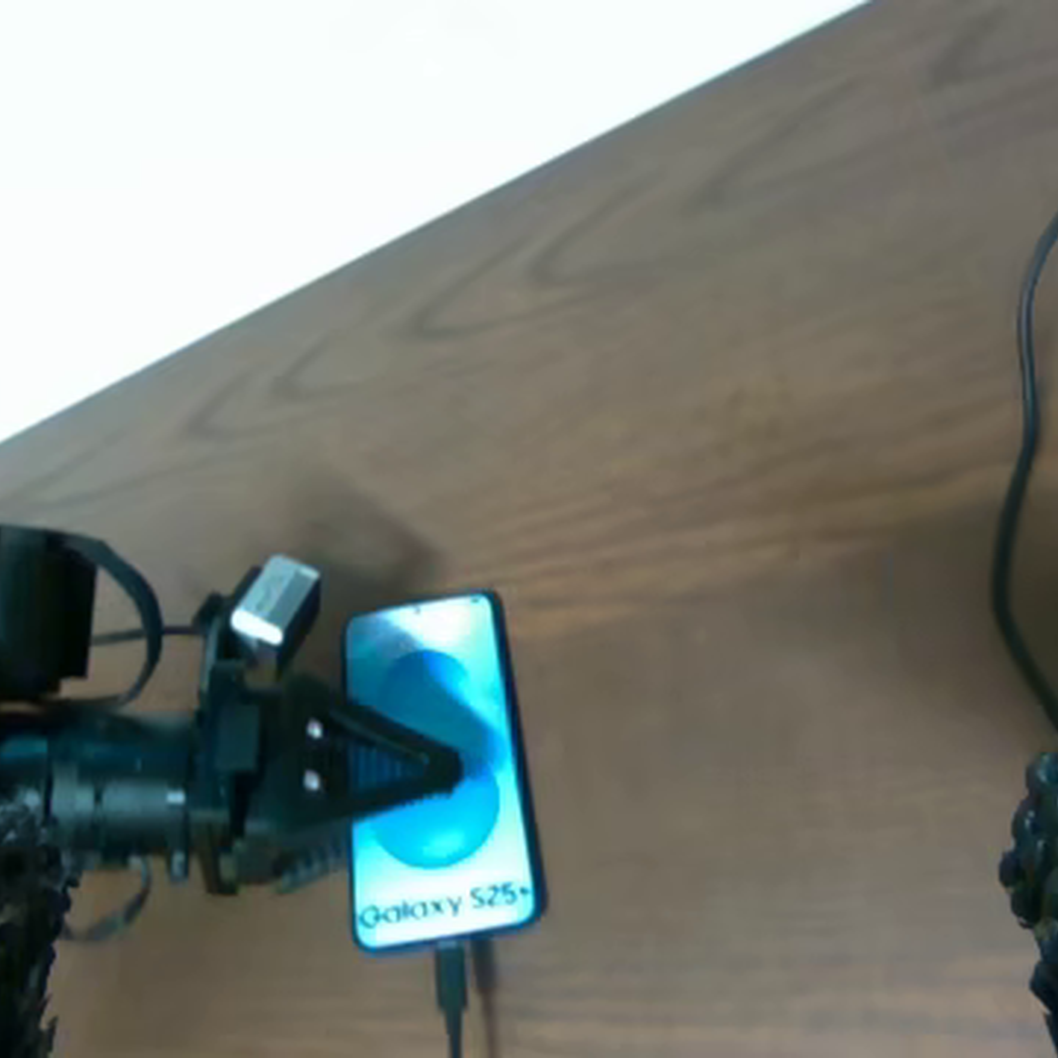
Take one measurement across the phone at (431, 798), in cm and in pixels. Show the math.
True size ≈ 15.2 cm
Endpoints: (402, 606), (453, 937)
Apparent size = √((453 - 402)² + (937 - 606)²) = 335 px
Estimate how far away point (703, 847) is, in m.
0.357
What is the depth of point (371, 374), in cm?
61.3
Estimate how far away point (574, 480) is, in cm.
48.1
